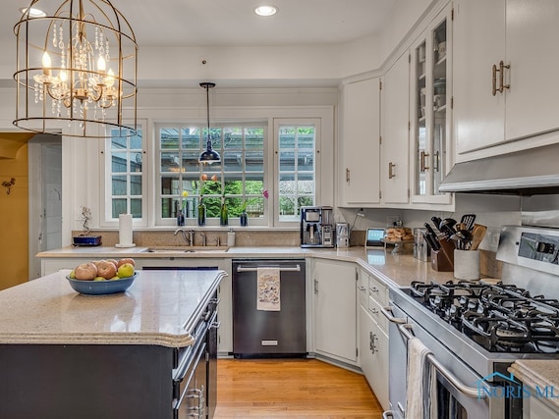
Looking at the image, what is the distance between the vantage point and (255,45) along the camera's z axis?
139 inches

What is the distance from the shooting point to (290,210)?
3.96 metres

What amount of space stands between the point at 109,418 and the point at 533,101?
70.1 inches

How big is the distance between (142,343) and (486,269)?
1.84m

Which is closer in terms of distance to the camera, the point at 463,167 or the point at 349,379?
the point at 463,167

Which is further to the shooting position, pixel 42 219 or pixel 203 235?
pixel 42 219

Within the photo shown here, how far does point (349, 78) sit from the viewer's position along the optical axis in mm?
3478

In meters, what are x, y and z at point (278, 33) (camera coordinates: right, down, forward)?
(-0.01, -1.41, 3.31)

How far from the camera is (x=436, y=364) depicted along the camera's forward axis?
1.33 meters

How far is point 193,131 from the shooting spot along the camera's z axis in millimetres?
3988

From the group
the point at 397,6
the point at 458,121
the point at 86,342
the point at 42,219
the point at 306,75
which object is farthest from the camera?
the point at 42,219

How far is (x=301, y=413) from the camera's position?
8.21ft

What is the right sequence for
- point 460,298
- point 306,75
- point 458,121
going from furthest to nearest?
point 306,75 → point 458,121 → point 460,298

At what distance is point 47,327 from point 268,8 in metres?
2.44

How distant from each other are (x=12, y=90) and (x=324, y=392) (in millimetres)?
3732

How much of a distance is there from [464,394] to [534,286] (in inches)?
32.8

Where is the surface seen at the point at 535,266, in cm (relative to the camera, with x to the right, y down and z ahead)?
(108, 24, 177)

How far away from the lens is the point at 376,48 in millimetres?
3330

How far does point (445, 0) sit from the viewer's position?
219cm

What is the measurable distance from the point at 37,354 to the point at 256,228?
262 cm

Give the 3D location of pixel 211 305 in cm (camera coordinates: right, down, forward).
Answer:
(-36, 51, 217)

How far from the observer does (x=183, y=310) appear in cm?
160

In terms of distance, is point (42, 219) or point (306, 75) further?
point (42, 219)
